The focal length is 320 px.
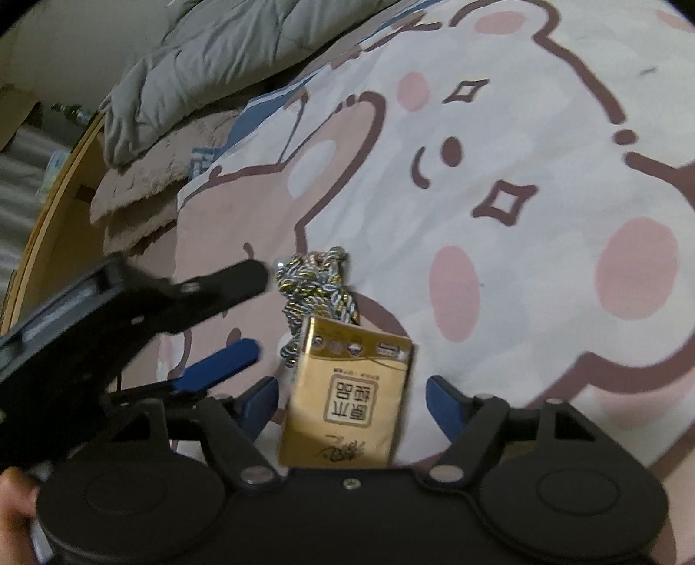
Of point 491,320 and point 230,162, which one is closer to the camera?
point 491,320

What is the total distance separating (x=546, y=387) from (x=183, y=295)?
0.483 ft

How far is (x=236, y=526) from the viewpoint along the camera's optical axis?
41 mm

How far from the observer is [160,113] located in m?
0.409

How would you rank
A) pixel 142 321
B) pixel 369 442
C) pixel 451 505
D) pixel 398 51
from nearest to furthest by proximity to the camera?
pixel 451 505 → pixel 142 321 → pixel 369 442 → pixel 398 51

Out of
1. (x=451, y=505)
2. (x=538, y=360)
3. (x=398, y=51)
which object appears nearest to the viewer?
(x=451, y=505)

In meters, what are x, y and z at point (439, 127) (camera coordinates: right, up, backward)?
(0.056, 0.116, -0.188)

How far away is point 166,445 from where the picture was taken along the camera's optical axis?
0.058 metres

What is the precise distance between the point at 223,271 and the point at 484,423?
0.354 feet

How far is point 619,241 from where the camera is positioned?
0.343 ft

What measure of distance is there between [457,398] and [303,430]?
73 mm

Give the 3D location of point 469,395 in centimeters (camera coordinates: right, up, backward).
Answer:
(5.3, -4.3, -13.7)

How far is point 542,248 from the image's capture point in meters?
0.130

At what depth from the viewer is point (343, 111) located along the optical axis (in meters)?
0.262

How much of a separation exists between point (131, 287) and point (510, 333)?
14.6 centimetres

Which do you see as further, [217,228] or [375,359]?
[217,228]

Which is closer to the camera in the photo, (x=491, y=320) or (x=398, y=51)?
(x=491, y=320)

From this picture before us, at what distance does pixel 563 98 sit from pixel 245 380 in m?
0.310

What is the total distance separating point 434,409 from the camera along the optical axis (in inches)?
4.76

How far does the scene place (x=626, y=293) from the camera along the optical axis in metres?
0.099

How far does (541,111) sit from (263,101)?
36.5 centimetres

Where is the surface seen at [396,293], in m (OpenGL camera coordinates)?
(0.024, 0.005, -0.182)

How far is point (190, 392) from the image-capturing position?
17.0cm
